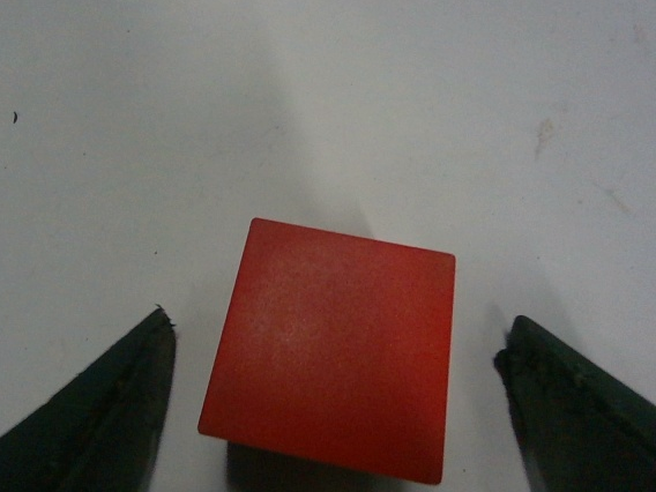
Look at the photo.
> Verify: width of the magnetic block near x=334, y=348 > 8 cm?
no
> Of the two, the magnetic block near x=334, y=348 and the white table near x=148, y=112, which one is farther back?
the white table
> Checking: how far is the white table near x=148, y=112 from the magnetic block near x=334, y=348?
approx. 9.5 cm
